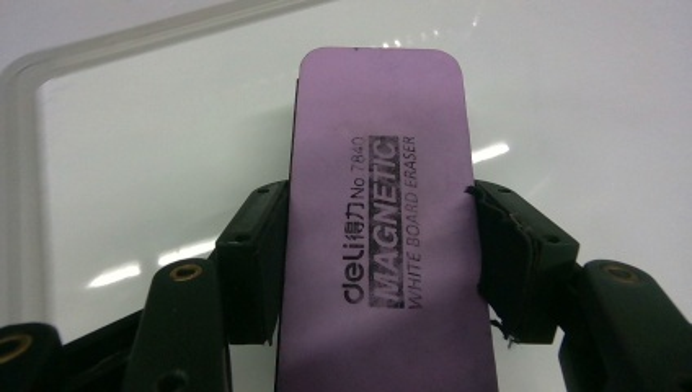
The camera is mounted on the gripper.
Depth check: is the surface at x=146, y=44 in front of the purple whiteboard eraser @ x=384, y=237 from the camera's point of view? nope
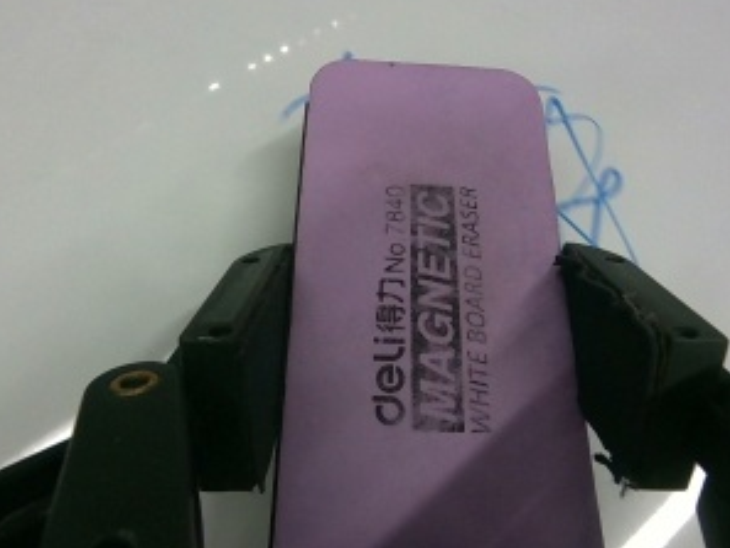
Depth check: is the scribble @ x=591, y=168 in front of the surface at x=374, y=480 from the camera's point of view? nope
